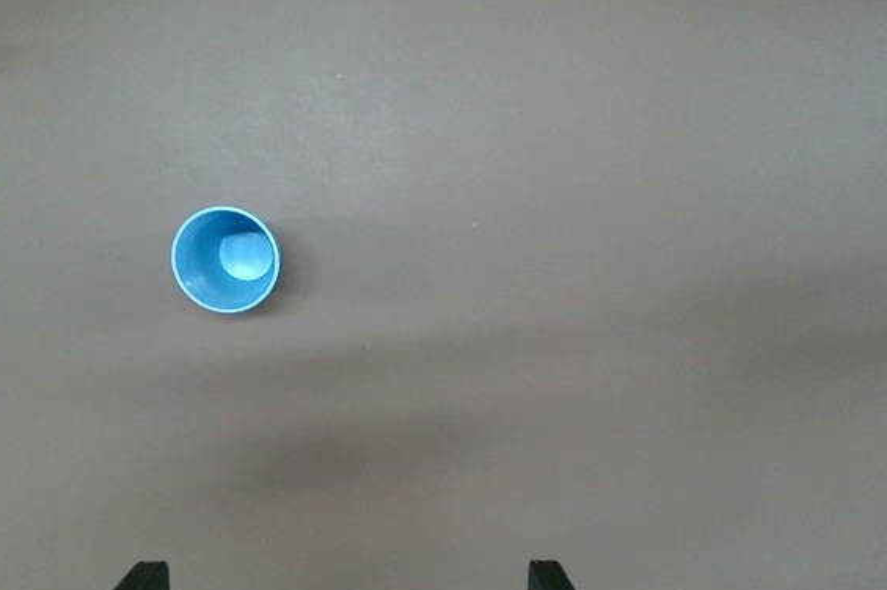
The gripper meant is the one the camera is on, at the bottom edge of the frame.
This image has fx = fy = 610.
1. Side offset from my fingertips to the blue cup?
13.7 cm to the left
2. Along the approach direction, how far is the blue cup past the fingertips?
39.0 cm
